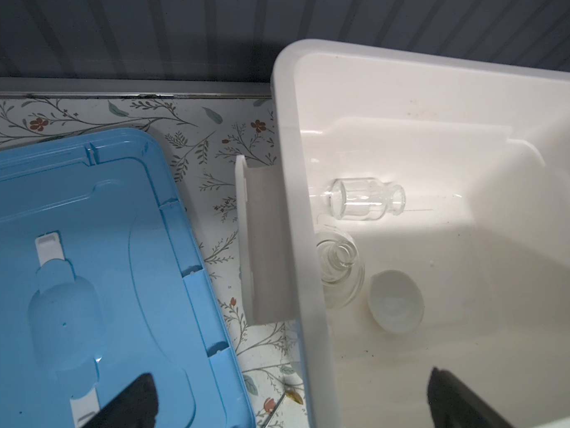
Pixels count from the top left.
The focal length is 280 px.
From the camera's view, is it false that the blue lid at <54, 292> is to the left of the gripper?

No

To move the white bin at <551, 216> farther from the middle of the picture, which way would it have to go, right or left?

Right

